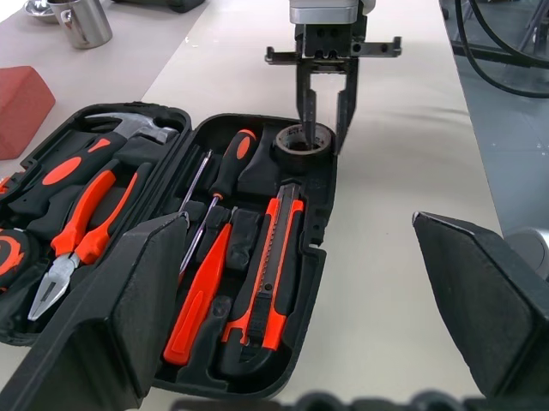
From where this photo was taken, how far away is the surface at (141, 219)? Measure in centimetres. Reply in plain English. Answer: Measured from the camera, the surface at (141, 219) is 26.4 cm away.
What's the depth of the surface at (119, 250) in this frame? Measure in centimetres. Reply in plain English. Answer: The surface at (119, 250) sits 7.2 cm from the camera.
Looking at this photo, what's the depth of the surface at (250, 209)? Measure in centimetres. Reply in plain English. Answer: The camera is separated from the surface at (250, 209) by 28.1 cm.
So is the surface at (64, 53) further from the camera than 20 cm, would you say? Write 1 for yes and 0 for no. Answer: 1
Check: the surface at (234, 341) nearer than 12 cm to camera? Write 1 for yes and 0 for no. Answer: 0
